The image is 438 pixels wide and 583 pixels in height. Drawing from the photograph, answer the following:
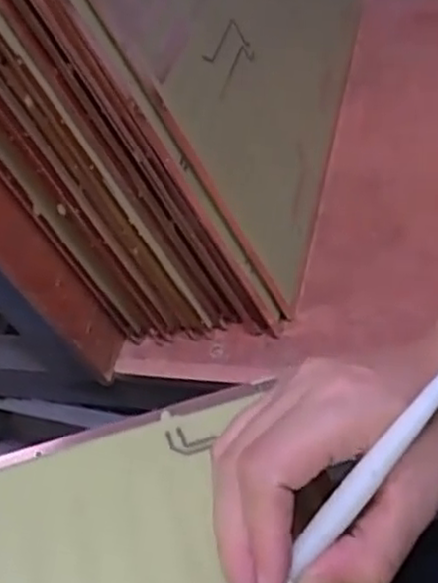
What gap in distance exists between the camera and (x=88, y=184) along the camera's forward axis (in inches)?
18.03

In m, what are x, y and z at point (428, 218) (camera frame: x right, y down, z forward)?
(0.188, -0.067, 0.627)

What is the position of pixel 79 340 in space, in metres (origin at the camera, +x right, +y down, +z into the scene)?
(-0.103, 0.034, 0.529)

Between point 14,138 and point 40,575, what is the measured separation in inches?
10.13

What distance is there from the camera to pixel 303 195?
25.11 inches

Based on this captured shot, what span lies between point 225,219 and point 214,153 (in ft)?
0.157

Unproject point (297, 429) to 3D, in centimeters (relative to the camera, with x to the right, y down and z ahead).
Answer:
(2.7, 4.7, 25.5)

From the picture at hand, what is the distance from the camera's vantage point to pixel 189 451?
315mm

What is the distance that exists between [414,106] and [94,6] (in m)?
0.460

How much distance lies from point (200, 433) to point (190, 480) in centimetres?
2.1

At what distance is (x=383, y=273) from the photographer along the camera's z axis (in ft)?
1.899

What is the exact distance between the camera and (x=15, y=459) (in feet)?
1.006

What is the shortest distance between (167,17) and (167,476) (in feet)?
0.919

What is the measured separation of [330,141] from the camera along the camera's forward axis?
69.5 cm

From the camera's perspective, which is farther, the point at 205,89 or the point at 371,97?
the point at 371,97

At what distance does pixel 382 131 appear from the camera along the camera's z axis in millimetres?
724

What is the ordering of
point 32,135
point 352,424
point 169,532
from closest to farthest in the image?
point 352,424, point 169,532, point 32,135

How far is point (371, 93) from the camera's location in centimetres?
76.1

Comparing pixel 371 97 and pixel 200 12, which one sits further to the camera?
pixel 371 97

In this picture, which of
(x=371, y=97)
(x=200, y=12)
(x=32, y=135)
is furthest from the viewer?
(x=371, y=97)

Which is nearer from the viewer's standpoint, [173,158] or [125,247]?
[173,158]

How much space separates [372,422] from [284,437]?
31 mm

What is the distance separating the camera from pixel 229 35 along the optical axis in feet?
1.695
